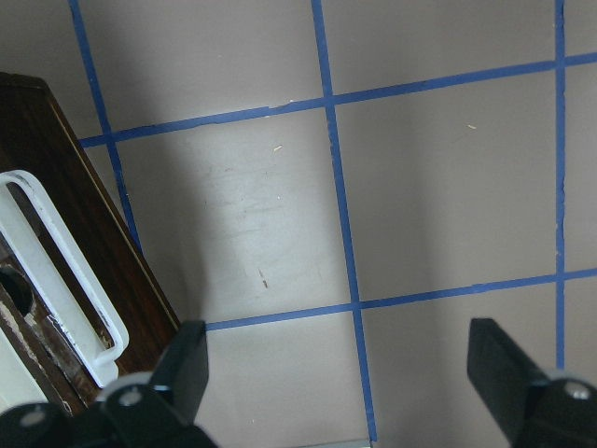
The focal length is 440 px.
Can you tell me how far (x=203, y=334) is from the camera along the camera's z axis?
0.452ft

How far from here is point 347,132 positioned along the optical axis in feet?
1.519

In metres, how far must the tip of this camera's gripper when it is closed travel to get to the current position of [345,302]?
0.361

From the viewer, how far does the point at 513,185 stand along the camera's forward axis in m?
0.476

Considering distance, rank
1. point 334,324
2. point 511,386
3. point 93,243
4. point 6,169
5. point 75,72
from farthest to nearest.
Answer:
point 334,324 → point 75,72 → point 93,243 → point 6,169 → point 511,386

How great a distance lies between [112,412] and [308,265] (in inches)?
16.22

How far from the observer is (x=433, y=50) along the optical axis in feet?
1.447

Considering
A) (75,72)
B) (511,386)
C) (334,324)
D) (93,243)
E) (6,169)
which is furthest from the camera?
(334,324)

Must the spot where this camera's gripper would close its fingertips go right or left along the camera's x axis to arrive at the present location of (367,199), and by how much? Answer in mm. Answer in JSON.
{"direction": "right", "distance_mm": 57}

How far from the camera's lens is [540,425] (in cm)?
8.3

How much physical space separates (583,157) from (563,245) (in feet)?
0.326

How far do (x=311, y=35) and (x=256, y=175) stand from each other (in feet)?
0.501

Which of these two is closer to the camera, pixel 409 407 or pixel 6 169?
pixel 6 169

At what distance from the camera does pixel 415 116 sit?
45.8 centimetres

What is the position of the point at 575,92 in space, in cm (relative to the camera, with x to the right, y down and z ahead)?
(27.9, -13.4, 45.0)

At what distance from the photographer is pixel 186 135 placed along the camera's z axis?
464 mm

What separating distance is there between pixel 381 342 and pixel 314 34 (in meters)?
0.355

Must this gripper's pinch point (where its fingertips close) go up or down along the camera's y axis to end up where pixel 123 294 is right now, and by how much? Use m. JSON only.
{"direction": "down", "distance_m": 0.033}

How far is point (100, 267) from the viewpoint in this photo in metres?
0.414

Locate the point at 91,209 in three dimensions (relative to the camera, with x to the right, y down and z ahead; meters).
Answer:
(-0.215, -0.013, 0.438)

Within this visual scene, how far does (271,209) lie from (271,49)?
16.7 centimetres

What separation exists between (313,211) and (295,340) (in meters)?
0.161

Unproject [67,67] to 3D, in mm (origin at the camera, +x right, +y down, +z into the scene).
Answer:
(-244, -159, 446)

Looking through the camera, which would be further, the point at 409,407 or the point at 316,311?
the point at 409,407

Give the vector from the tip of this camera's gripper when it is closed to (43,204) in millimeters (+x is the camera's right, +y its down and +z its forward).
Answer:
(-203, -51, 159)

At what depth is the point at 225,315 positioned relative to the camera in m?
0.518

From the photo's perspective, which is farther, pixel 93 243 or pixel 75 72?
pixel 75 72
